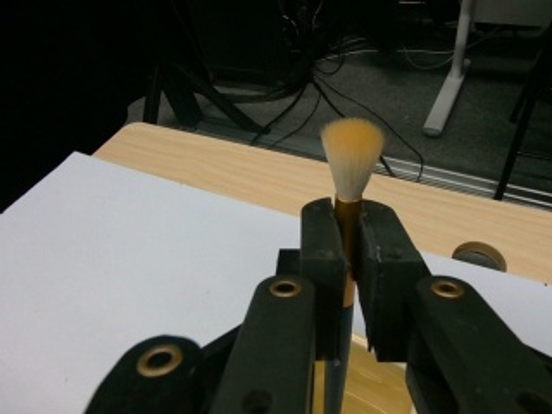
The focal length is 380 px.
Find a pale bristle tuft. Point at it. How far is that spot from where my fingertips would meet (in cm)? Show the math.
Where the fingertips would meet: at (341, 228), depth ~ 11.2 cm
Pale bristle tuft: at (351, 135), depth ~ 9.0 cm
Forward = object depth - fingertip depth = 9.0 - 11.2 = -2.2 cm
Right of the fingertips ~ 0.1 cm
Down from the fingertips ~ -2.4 cm
Distance = sqrt(forward**2 + right**2 + down**2) = sqrt((-2.2)**2 + 0.1**2 + (-2.4)**2) = 3.3 cm
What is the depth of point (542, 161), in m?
1.228
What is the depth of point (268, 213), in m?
0.415
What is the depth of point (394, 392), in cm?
23.9
